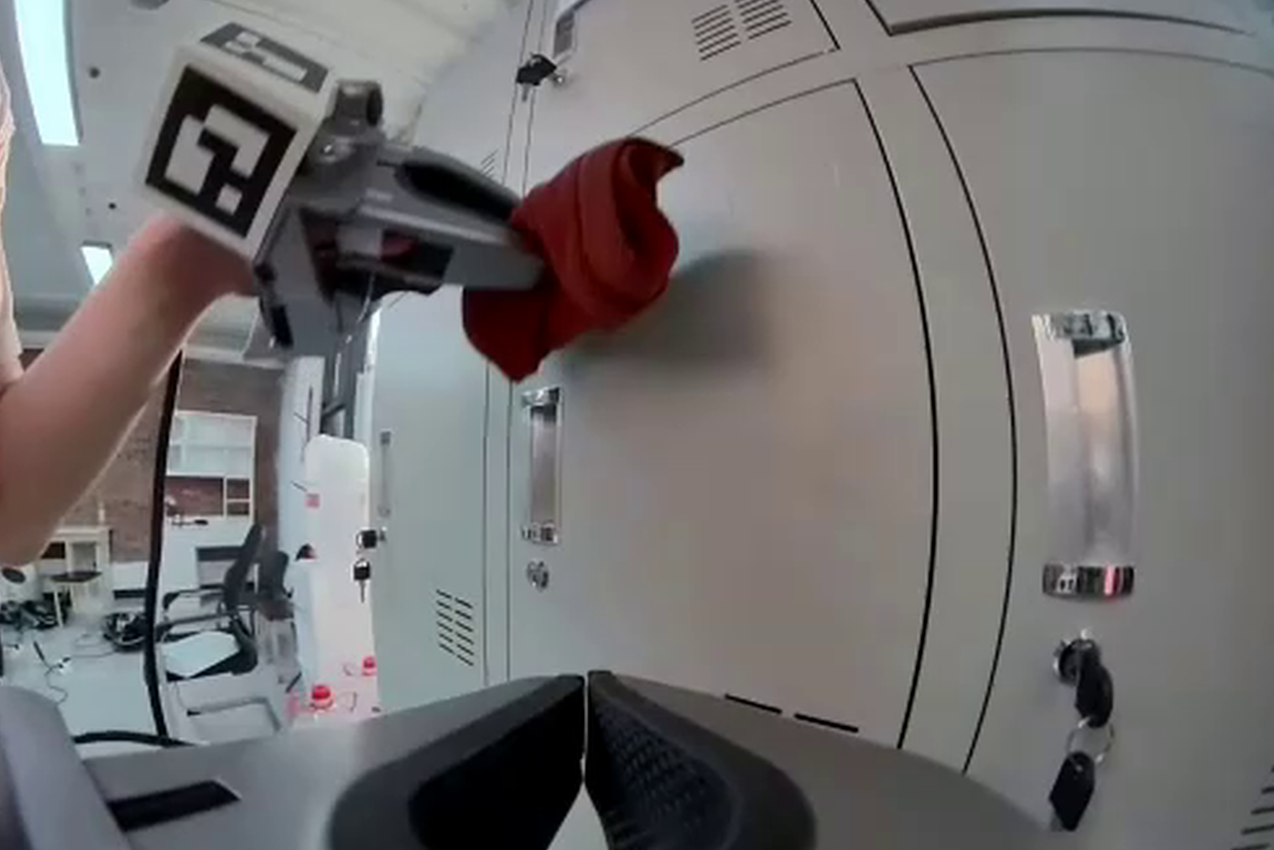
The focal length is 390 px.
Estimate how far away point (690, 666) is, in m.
0.191
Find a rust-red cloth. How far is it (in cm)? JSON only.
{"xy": [604, 240], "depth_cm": 13.0}
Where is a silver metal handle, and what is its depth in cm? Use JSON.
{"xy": [542, 526], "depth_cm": 26.8}
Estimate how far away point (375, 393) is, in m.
0.489
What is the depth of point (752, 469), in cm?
17.4
